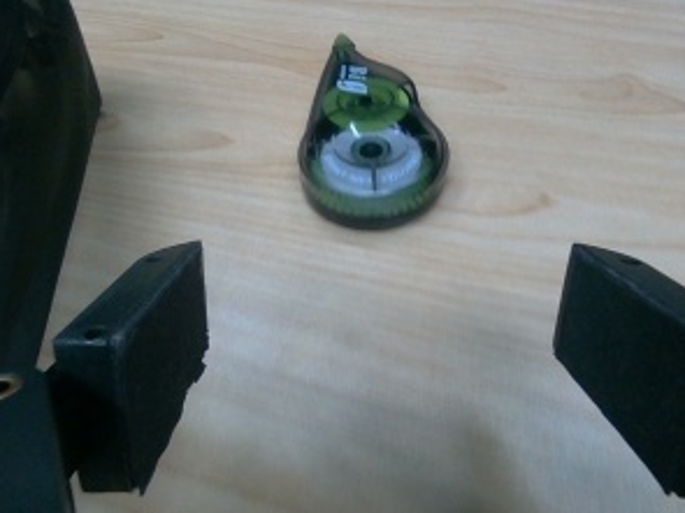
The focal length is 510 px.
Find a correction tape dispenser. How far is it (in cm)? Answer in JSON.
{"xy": [375, 147], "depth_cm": 16.4}
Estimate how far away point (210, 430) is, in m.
0.127
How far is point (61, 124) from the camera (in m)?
0.167
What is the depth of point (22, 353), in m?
0.122
